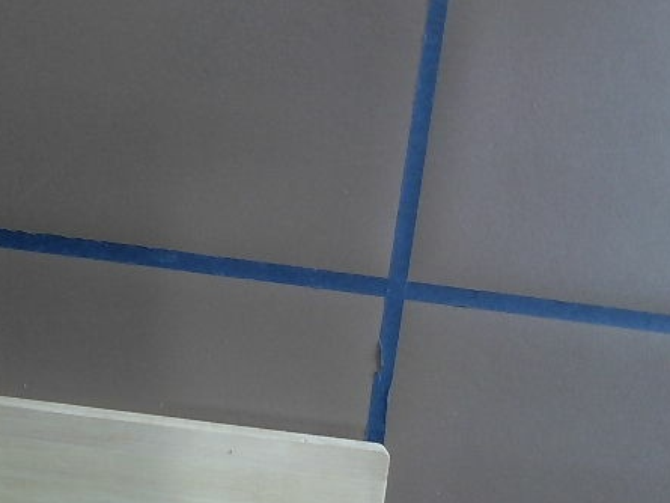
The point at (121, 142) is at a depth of 350 millimeters.
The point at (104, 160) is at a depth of 349 millimeters.
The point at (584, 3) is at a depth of 382 millimeters.
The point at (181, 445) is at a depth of 338 millimeters.
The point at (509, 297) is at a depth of 375 millimeters.
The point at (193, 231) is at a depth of 354 millimeters.
